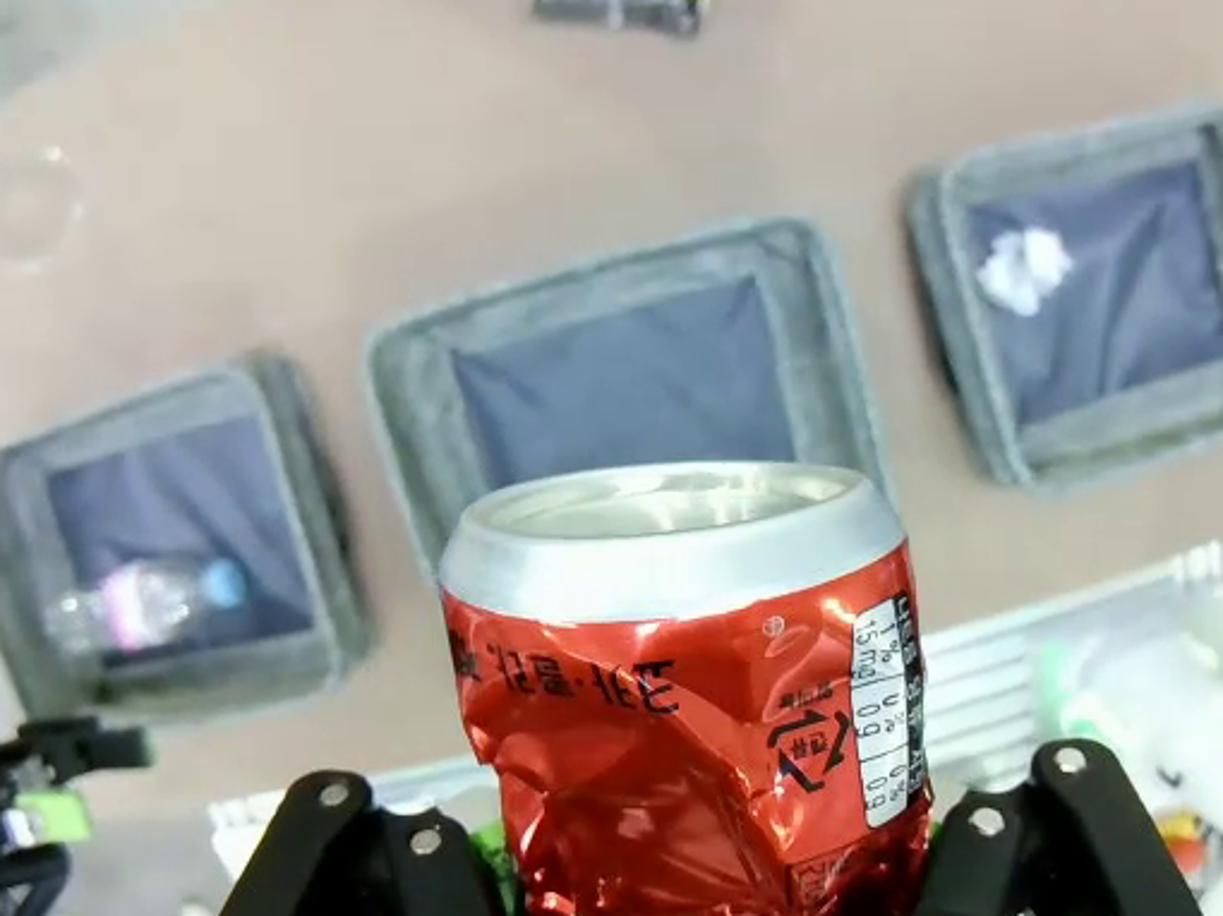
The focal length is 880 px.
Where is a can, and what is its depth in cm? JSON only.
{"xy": [694, 737], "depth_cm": 8.4}
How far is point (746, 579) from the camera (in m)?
0.084
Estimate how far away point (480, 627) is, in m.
0.089
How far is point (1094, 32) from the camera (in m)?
0.540
